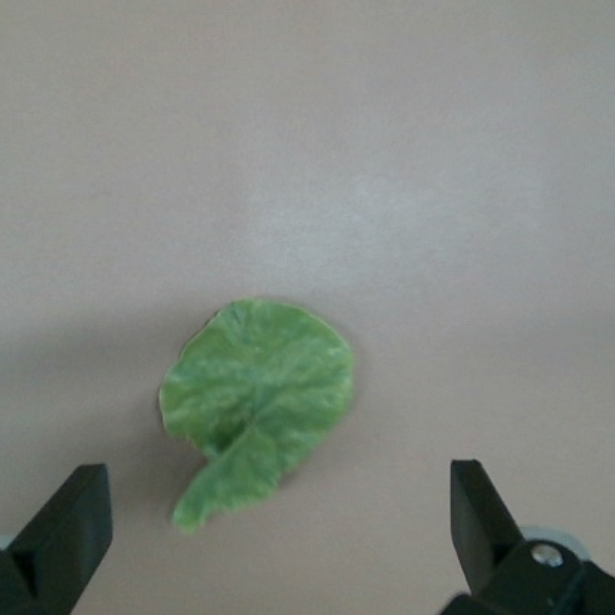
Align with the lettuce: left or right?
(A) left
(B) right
(A) left

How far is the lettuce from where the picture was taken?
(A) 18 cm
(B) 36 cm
(B) 36 cm

